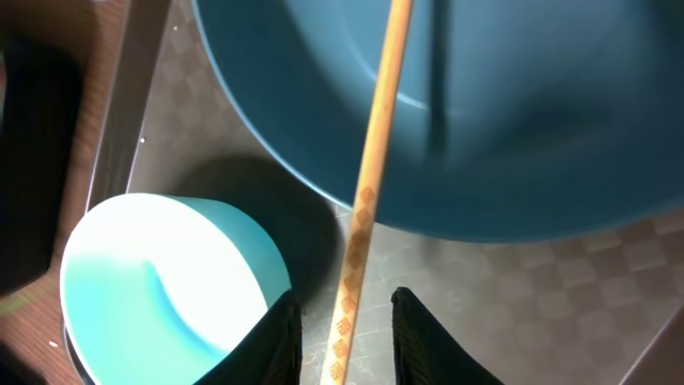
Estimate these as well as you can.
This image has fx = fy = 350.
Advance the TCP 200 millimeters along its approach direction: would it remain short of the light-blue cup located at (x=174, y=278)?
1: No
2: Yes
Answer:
1
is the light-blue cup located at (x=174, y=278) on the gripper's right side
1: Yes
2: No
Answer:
2
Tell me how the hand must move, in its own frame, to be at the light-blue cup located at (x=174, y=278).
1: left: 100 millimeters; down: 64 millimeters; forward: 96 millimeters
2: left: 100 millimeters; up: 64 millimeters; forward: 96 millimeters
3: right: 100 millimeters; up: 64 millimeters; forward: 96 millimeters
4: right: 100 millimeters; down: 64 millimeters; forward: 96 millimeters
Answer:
1
